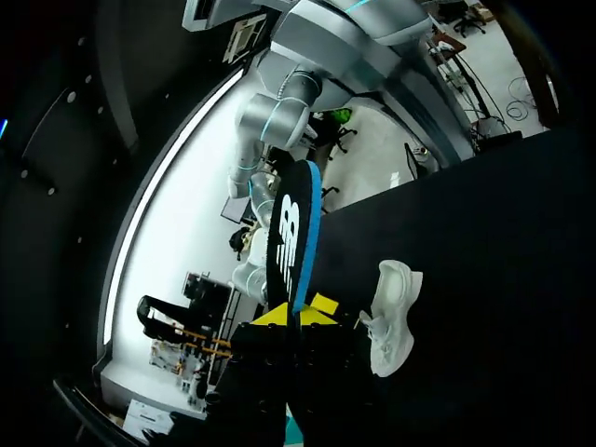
Input: what is distance between pixel [191, 96] and pixel [136, 272]
I need it in cm.
Output: ~325 cm
Input: Tell me how far into the scene pixel [224, 221] sits, measured from the camera. I need it in cm.
Output: ~310 cm
Input: I'd like to know which is nearer the camera: pixel [426, 221] or pixel [153, 186].
Output: pixel [426, 221]
Input: Pixel [212, 155] and pixel [136, 272]: which of them is farther from the lens?
Output: pixel [212, 155]
Input: Tell me the distance from the viewpoint to pixel [302, 153]. I need it in cm.
Output: ~401 cm
